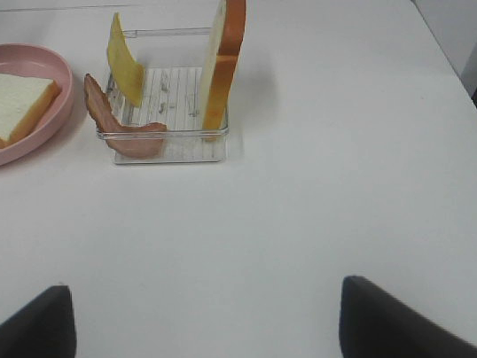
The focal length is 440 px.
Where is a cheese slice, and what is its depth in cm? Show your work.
Pixel: (128, 71)
Edges: (110, 33), (141, 101)
Apparent size = √((141 − 110)² + (101 − 33)²) = 75 px
Physical size ≈ 8.5 cm
Depth = focal length × physical size / apparent size = 440 × 8.5 / 75 = 49.9 cm
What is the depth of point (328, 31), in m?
0.615
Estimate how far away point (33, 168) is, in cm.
48.1
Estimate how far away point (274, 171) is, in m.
0.459
